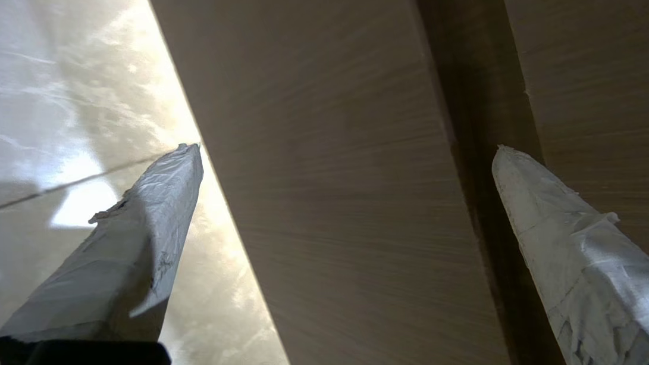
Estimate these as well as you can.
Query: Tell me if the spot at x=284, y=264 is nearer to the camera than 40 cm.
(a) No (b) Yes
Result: (b)
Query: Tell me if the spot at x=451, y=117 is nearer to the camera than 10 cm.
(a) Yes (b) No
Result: (b)
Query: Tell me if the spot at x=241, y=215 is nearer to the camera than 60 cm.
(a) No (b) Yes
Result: (b)
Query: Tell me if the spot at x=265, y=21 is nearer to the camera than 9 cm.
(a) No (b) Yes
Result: (a)
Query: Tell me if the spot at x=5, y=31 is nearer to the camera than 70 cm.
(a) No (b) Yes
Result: (b)
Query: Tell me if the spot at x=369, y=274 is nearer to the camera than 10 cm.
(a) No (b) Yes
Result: (a)
